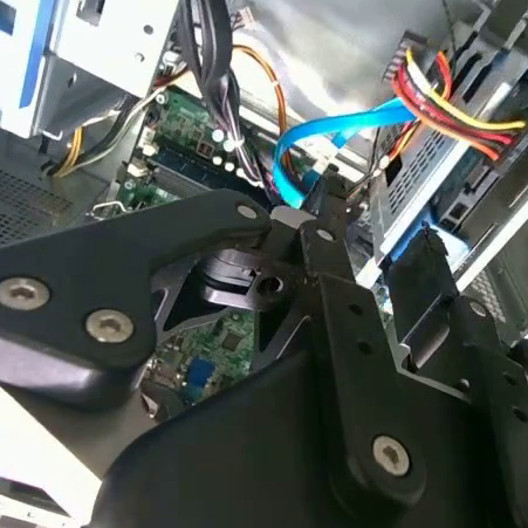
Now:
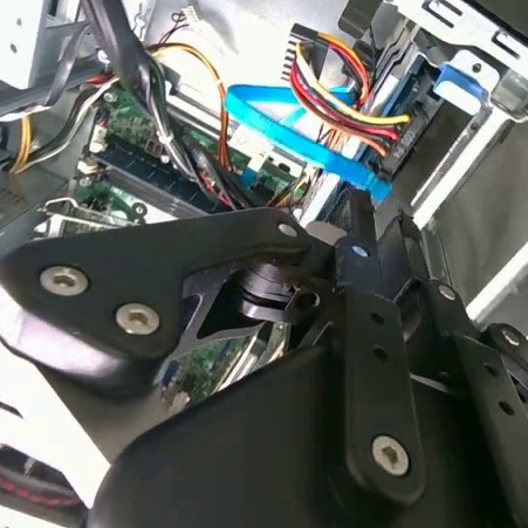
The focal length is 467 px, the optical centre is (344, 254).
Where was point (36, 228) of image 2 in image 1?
hidden
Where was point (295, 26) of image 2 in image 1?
[406, 32]
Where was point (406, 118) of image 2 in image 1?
[521, 124]
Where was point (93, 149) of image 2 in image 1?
[146, 152]
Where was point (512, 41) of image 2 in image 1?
out of view
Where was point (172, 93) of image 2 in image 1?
hidden
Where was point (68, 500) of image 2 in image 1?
hidden
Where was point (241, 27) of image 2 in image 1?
[297, 28]
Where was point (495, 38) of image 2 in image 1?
out of view
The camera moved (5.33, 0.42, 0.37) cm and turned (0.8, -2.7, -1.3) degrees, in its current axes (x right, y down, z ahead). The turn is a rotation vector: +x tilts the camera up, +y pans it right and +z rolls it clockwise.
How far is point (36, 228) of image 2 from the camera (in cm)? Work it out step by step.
Match in image 1: hidden, so can't triangulate
Estimated depth ≈ 33.4 cm
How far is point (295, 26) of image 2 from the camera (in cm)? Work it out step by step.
Match in image 1: (406, 32)
Lens distortion: small
Corrected for the turn = (406, 32) rotated by (-0.8, 2.7, 1.3) degrees = (433, 40)
Parallax in x = 433 − 295 = 138 px
Pixels from centre = 433 − 344 = 89 px
Depth = (focal length × move right − pixels from centre × move ahead) ÷ parallax = (467 × 5.33 − 89 × 0.37) ÷ 138 = (2489.11 − 32.93) ÷ 138 = 2456.18 ÷ 138 = 17.8 cm
